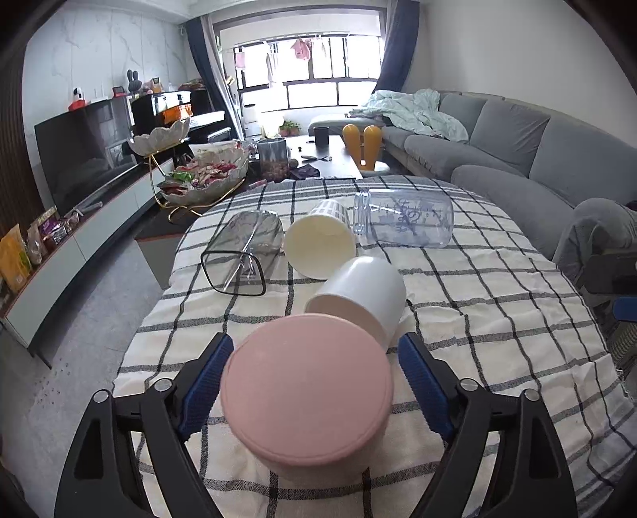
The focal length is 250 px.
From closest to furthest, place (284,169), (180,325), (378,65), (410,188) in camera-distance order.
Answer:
1. (180,325)
2. (410,188)
3. (284,169)
4. (378,65)

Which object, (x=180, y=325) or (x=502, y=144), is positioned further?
(x=502, y=144)

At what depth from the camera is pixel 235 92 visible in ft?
10.985

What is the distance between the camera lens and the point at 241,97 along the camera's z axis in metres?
3.621

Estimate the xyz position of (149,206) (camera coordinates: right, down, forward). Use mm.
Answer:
(-1370, -532, 1630)

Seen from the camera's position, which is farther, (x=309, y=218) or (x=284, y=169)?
(x=284, y=169)

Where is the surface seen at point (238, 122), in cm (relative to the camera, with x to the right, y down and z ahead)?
(-108.3, -207.0, 284.7)

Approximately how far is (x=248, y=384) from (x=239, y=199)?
0.444 metres

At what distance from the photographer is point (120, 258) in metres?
1.272

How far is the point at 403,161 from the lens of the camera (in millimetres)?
1693

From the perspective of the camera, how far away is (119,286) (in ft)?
3.459

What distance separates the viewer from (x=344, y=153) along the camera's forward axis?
1.074 m

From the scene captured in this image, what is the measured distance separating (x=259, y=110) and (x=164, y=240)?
14.568 feet

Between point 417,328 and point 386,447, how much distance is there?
108 millimetres

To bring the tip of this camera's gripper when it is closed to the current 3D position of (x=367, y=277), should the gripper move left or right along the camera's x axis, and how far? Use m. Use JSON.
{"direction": "right", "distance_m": 0.037}

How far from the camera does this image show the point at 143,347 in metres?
0.198

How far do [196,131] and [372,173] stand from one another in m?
2.001

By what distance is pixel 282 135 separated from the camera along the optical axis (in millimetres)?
4108

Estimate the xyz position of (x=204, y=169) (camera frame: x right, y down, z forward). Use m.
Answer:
(-0.345, -0.314, 0.657)

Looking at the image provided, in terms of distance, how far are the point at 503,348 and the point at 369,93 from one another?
16.210 feet

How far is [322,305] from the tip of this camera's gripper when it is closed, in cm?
3.8

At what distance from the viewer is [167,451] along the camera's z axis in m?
0.040

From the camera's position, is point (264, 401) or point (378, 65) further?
point (378, 65)

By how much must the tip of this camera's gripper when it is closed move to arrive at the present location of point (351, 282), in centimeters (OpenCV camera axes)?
(2.4, -2.7, 3.5)

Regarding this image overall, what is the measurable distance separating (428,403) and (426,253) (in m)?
0.251

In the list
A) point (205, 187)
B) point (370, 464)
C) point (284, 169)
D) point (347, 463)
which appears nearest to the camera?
point (347, 463)

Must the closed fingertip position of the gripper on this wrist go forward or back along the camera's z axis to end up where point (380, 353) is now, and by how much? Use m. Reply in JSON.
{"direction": "back", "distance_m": 0.053}
